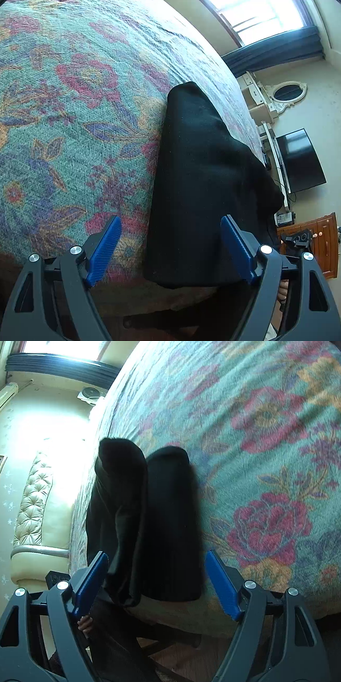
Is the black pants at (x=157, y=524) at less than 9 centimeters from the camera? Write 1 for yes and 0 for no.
0

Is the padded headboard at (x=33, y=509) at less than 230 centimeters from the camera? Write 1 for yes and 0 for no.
1

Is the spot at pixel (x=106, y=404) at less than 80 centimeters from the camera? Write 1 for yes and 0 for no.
0

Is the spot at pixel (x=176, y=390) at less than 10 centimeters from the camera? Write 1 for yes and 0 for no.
0

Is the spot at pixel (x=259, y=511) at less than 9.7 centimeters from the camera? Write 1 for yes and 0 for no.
0

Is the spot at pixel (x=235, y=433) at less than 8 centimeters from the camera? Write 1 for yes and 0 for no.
0

